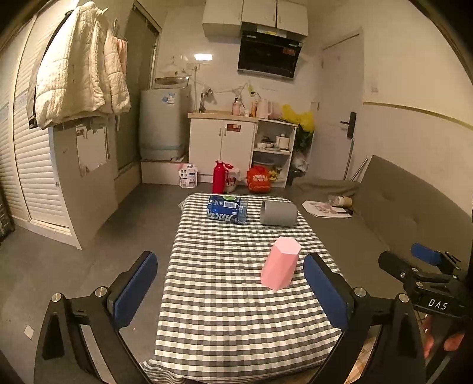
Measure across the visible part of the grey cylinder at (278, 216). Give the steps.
Physical span: about 6.8 cm
Edges: (278, 225), (279, 201)
Span in the image = sqrt((279 - 278)^2 + (225 - 201)^2) = 24 px
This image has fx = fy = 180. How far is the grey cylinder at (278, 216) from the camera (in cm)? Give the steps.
Distance = focal length * physical span / span in the image = 180 * 6.8 / 24 = 51.0 cm
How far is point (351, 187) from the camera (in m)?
1.15
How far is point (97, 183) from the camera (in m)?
1.10
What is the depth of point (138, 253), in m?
1.01
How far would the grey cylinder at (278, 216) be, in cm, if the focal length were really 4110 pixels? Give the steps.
Distance = focal length * physical span / span in the image = 4110 * 6.8 / 24 = 1164.5 cm
